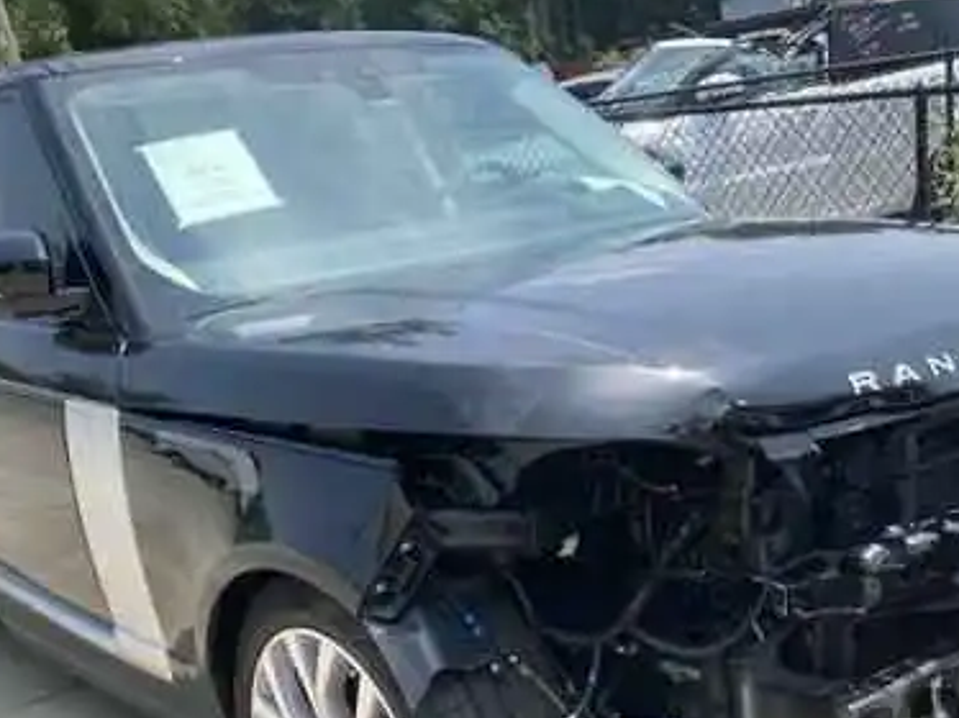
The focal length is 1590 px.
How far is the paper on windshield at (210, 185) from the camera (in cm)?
356.2
